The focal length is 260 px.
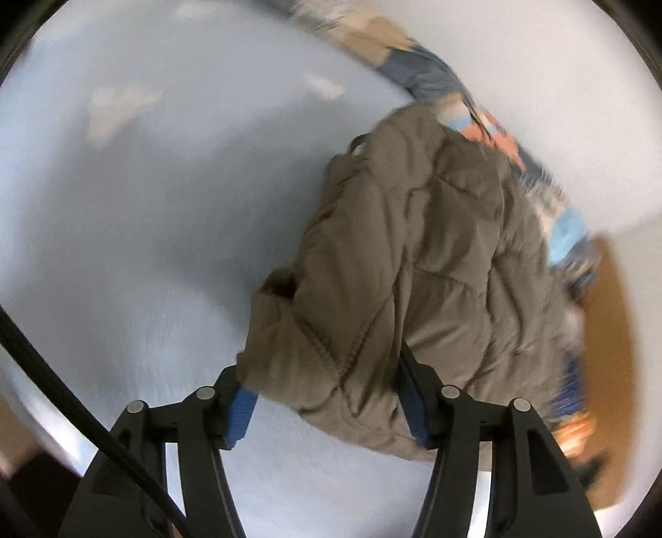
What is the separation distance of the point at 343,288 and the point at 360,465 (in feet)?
0.67

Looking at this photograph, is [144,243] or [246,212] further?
[246,212]

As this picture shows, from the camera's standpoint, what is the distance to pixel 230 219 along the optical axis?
0.20 m

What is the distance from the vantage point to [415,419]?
0.240ft

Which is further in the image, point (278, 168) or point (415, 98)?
point (415, 98)

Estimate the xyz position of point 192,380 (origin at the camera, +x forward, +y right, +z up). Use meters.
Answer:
(0.153, -0.100, -0.075)

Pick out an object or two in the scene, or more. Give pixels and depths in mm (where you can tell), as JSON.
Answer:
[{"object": "pale blue bed sheet", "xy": [173, 199], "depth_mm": 178}, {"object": "wooden headboard", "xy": [608, 331]}, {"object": "olive quilted puffer jacket", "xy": [417, 264]}]

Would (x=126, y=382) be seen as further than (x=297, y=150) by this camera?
No

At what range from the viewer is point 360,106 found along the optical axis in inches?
14.71

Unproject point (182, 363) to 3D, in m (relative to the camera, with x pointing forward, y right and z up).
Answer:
(0.153, -0.107, -0.063)

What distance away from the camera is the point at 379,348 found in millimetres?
99

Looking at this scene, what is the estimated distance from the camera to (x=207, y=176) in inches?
7.80

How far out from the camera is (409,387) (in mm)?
84

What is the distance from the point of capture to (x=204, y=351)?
16.4 centimetres

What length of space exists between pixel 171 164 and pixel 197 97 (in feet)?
0.37

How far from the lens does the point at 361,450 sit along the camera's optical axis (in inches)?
7.91

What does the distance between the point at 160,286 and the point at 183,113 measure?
191 millimetres
